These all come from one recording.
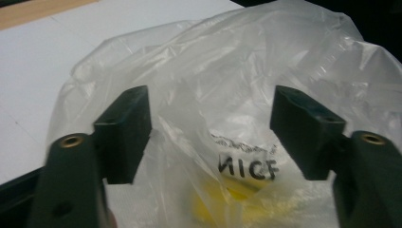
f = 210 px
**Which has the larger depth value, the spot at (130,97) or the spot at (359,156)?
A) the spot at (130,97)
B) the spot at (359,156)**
A

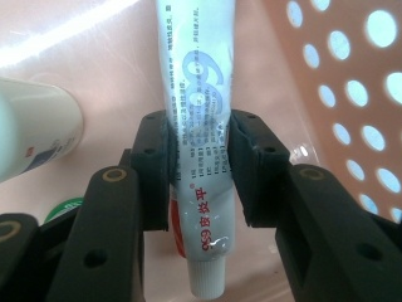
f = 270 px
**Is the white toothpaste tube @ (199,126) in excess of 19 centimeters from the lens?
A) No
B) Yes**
A

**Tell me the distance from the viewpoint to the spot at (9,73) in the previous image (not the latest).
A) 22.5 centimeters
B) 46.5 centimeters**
A

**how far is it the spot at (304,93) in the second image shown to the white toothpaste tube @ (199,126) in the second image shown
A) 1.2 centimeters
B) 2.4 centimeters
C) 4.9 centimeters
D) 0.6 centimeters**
C

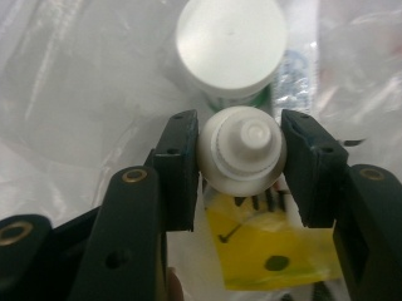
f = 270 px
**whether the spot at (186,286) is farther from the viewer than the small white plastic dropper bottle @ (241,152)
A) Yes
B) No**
A

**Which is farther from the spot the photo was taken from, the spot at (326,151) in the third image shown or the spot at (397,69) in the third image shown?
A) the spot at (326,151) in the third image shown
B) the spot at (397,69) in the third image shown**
B

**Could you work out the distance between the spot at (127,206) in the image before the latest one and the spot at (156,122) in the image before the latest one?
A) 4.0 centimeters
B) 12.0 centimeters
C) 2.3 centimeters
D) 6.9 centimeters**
A

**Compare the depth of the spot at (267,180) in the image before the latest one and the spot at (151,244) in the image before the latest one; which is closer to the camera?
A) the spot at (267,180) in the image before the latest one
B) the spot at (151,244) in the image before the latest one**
A

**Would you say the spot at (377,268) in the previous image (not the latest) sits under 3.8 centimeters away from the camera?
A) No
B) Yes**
A

